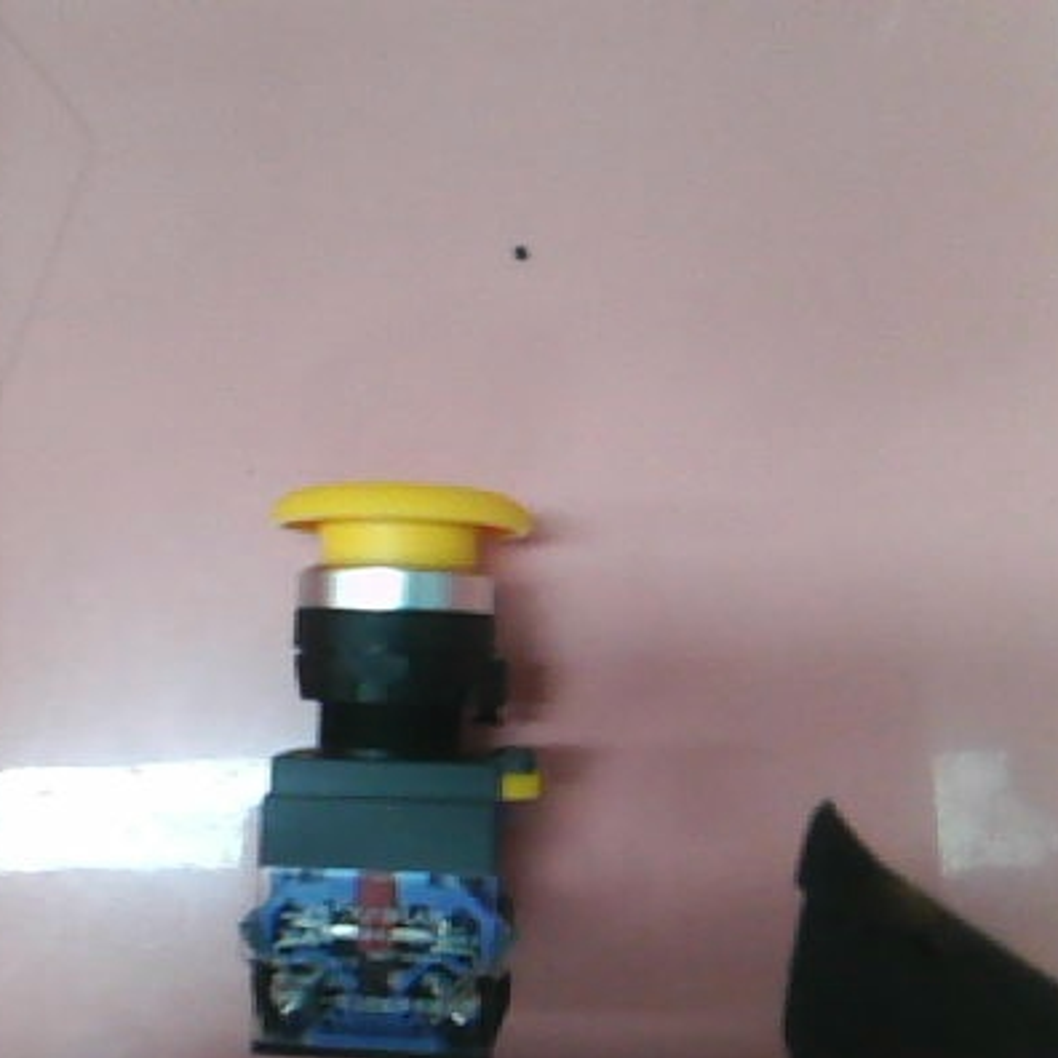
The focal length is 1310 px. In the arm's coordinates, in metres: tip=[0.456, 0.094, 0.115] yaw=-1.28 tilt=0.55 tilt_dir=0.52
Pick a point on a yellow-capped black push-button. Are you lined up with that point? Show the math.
Yellow-capped black push-button: pixel (386, 776)
Spot straight below the gripper: (430, 926)
Error right in the image ≈ -0.005 m
Error up in the image ≈ 0.020 m
Image right, in the arm's axes = (cos(yaw), sin(yaw)) = (cos(-1.28), sin(-1.28)) = (0.287, -0.958)
Image up, in the arm's axes = (-sin(yaw), cos(yaw)) = (0.958, 0.287)
Move = error right × image right + error up × image up = -0.005 × (0.287, -0.958) + 0.020 × (0.958, 0.287) = (0.018, 0.011) m
New position = tip + move = (0.456, 0.094) + (0.018, 0.011) = (0.474, 0.105) m
Length of the move = √(0.018² + 0.011²) = 0.021 m
Lined up (within 0.02 m)? 0.021 ≥ 0.02, so no
